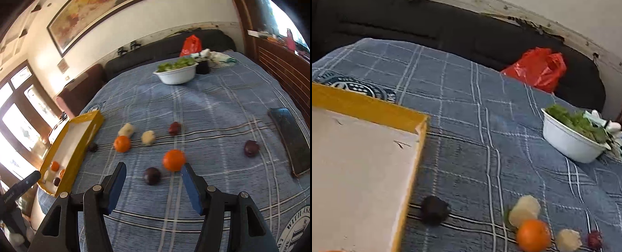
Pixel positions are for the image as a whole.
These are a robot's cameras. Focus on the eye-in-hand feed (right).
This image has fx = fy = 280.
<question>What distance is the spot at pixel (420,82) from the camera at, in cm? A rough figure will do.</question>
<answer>It's about 60 centimeters away.</answer>
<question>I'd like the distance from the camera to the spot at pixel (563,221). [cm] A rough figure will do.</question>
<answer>It's 35 centimeters away.</answer>
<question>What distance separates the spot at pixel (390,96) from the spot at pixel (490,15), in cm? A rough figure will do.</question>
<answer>Best guess: 145 centimeters.</answer>
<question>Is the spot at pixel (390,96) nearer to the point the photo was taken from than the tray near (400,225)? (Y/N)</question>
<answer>N</answer>
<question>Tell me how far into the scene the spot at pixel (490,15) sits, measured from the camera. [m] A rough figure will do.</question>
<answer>1.73 meters.</answer>
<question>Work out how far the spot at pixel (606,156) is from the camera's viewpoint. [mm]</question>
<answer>That's 618 millimeters.</answer>
